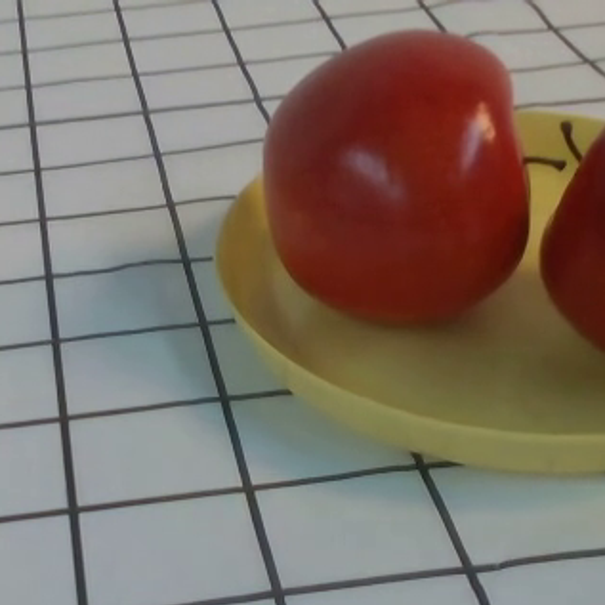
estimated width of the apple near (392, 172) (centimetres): 7.1
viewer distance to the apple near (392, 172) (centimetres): 30.9
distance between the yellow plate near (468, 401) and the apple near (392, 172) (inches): 2.7
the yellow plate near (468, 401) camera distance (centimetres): 33.1
